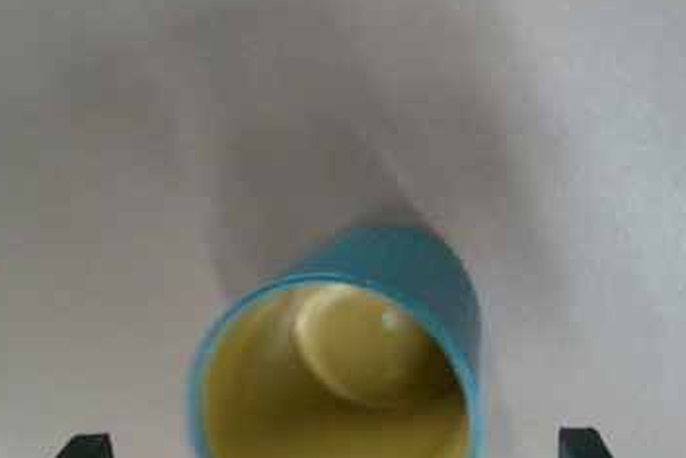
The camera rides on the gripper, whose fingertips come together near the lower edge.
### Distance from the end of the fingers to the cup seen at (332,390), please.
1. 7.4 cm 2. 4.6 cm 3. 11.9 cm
3.

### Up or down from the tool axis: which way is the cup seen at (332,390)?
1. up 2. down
2.

